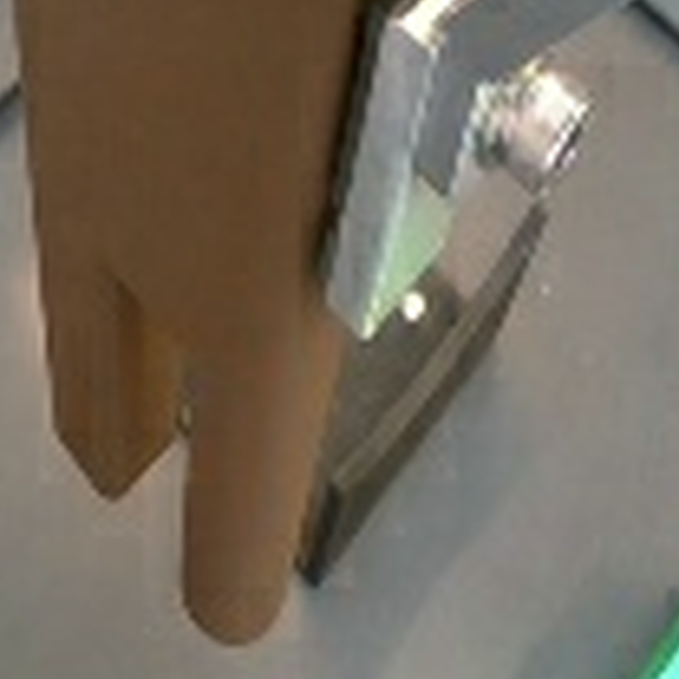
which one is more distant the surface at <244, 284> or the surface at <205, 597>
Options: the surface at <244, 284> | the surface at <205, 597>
the surface at <205, 597>
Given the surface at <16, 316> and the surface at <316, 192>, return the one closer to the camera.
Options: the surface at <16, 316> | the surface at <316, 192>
the surface at <316, 192>
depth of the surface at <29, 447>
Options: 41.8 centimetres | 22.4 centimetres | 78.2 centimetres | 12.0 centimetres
41.8 centimetres
